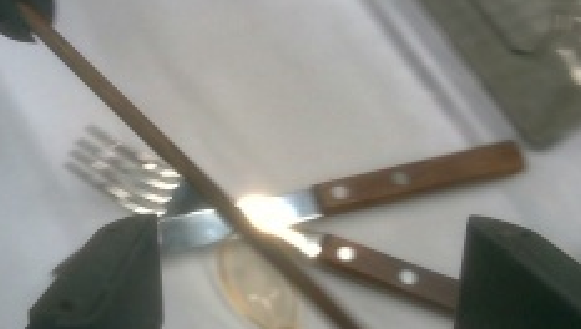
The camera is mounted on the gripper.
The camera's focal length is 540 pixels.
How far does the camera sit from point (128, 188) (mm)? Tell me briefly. In camera coordinates, point (128, 188) has a depth of 223 mm.
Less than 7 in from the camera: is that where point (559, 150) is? No.
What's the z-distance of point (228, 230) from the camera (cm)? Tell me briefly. Point (228, 230) appears at a camera distance of 21.5 cm.
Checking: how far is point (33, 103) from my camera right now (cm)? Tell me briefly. From the viewpoint of this photo, point (33, 103) is 23.2 cm away.
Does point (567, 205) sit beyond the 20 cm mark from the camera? Yes.
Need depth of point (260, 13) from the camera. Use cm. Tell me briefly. Measured from the camera, point (260, 13) is 26.8 cm away.
